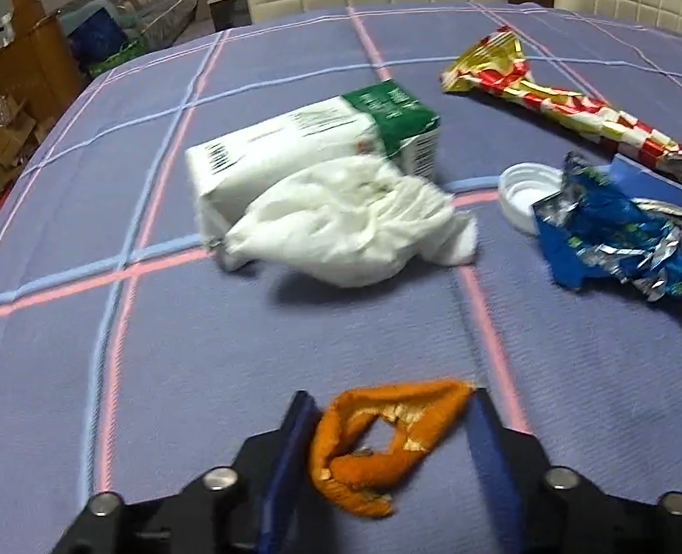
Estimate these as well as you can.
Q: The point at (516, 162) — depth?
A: From the lens, the point at (516, 162) is about 19.4 centimetres away.
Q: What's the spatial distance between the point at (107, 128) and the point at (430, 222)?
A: The point at (107, 128) and the point at (430, 222) are 30.5 centimetres apart.
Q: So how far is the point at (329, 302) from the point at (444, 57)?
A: The distance separating the point at (329, 302) and the point at (444, 57) is roughly 24.8 centimetres.
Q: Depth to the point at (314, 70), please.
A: The point at (314, 70) is at a depth of 29.1 centimetres.
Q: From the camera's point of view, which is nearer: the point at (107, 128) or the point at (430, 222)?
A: The nearer to the camera, of the point at (107, 128) and the point at (430, 222), is the point at (430, 222).
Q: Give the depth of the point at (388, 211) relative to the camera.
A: The point at (388, 211) sits 14.0 centimetres from the camera.
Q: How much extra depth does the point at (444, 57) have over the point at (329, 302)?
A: Subtracting the depth of the point at (329, 302) from that of the point at (444, 57) gives 13.5 centimetres.
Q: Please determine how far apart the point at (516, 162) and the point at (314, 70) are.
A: From the point at (516, 162) to the point at (314, 70) it is 18.2 centimetres.
